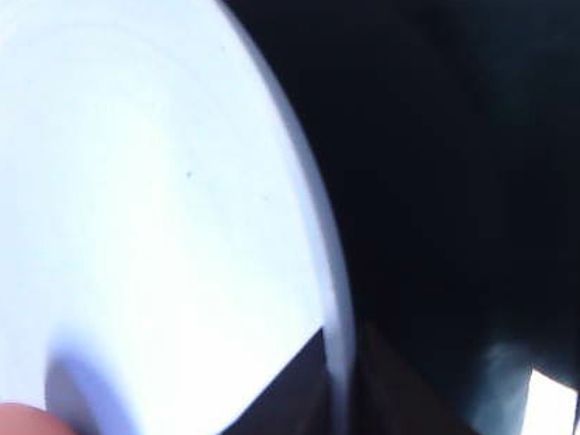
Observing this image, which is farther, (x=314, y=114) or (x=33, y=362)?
(x=33, y=362)

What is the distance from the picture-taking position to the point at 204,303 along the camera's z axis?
15.2 cm

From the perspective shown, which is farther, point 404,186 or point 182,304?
point 182,304

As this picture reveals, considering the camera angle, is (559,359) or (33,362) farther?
(33,362)

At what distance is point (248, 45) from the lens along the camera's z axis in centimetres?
9.6

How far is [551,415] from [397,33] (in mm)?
81

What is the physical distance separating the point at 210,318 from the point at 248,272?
0.019 m

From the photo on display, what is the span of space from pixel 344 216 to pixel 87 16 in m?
0.077

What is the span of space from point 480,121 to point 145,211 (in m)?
0.085

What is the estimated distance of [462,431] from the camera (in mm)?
82

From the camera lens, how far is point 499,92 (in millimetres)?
117

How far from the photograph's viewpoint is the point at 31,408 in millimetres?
188

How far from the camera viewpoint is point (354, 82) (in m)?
0.135

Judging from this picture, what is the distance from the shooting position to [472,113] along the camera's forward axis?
0.395 feet

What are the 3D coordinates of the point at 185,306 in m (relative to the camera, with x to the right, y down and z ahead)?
(-0.025, 0.021, 0.157)

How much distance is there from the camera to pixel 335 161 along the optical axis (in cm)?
14.1

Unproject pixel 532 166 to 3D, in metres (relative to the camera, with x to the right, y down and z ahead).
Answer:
(0.045, -0.009, 0.115)
